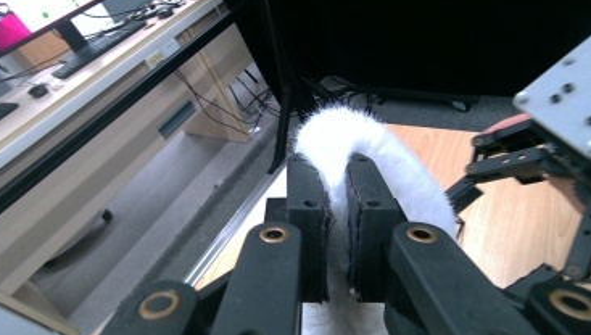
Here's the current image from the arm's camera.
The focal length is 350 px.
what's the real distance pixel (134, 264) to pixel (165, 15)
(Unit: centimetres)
Roughly 111.2 centimetres.
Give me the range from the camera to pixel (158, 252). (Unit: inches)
Roughly 61.3 inches.
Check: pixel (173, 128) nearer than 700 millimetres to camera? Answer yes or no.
No.
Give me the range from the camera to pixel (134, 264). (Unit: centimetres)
Roughly 155.0 centimetres.
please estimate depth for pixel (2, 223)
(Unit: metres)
Roughly 1.140 metres.
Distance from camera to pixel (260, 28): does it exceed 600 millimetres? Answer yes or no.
Yes.
